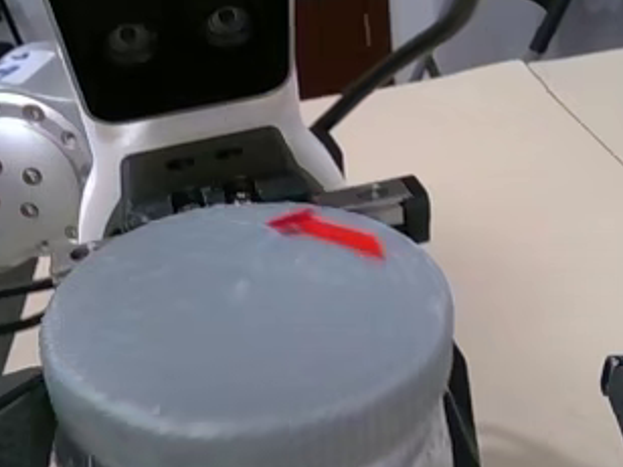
Work out how far pixel 114,102 is from the camera's viewpoint.

Approx. 15.3 cm.

Work out how far pixel 369,441 is from the camera's viewpoint.

Approx. 7.7 cm.

Work out how far pixel 528,461 is from the camera's viewpoint.

Approx. 30.5 cm.

Work out how far pixel 251,39 is from the camera's viewpoint.

Approx. 15.0 cm.

Work out how far pixel 411,282 is from the camera's viewpoint.

Approx. 9.1 cm.

